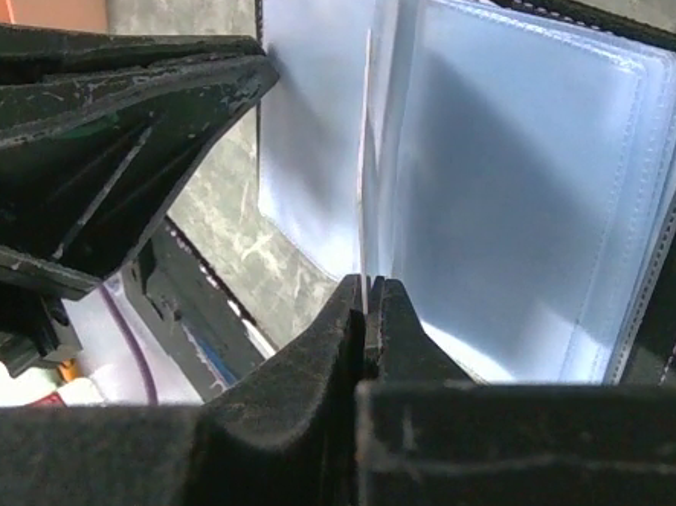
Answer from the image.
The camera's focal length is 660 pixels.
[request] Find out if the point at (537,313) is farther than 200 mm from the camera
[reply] Nope
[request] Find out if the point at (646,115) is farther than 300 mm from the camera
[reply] Nope
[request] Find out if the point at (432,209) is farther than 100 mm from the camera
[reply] Yep
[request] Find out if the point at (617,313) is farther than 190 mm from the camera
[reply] Nope
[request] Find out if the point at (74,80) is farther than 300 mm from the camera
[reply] Nope
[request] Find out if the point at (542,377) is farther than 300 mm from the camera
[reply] Nope
